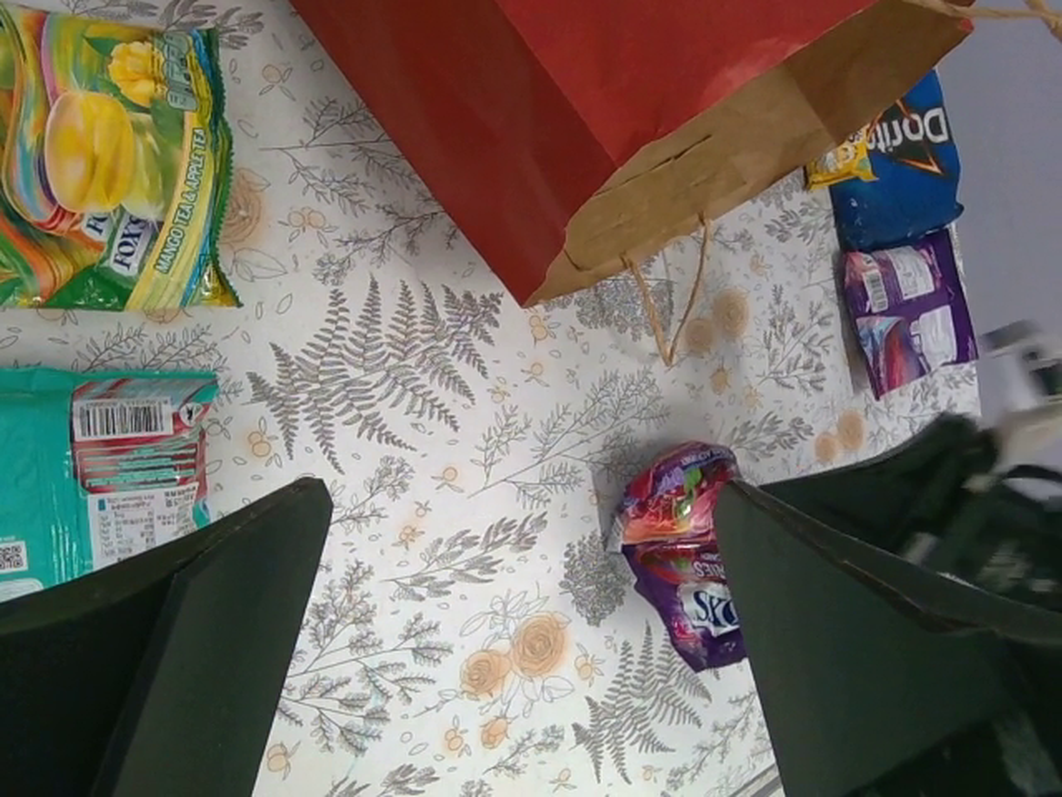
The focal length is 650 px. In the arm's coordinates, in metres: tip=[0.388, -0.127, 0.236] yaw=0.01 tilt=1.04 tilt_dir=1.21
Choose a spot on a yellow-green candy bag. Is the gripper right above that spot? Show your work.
Yellow-green candy bag: at (116, 140)
Spot straight below the gripper: (298, 463)
Offset right in the image ≈ -0.087 m
Offset up in the image ≈ 0.140 m
Image right, in the arm's axes = (cos(yaw), sin(yaw)) = (cos(0.01), sin(0.01)) = (1.000, 0.010)
Image up, in the arm's axes = (-sin(yaw), cos(yaw)) = (-0.010, 1.000)
Move = offset right × image right + offset up × image up = -0.087 × (1.000, 0.010) + 0.140 × (-0.010, 1.000) = (-0.088, 0.139) m
Target = tip + move = (0.388, -0.127) + (-0.088, 0.139) = (0.300, 0.012) m
Length of the move = √((-0.088)² + 0.139²) = 0.165 m
Lined up (within 0.02 m)? 0.165 ≥ 0.02, so no
